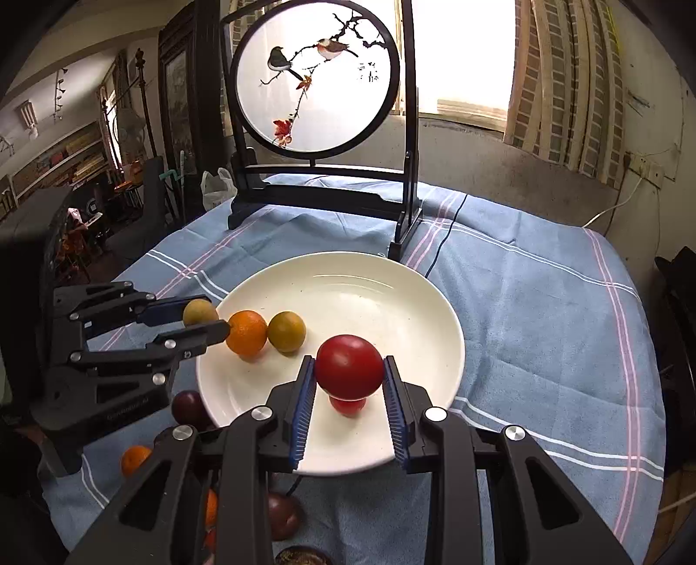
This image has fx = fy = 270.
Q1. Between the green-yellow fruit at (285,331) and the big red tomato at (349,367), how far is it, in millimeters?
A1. About 150 millimeters.

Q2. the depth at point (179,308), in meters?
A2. About 0.164 meters.

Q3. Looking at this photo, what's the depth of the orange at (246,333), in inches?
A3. About 9.3 inches.

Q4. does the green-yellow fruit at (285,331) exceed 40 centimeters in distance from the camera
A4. No.

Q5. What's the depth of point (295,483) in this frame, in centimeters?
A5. About 17.1 centimeters.

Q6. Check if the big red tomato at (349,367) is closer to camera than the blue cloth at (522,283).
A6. Yes.

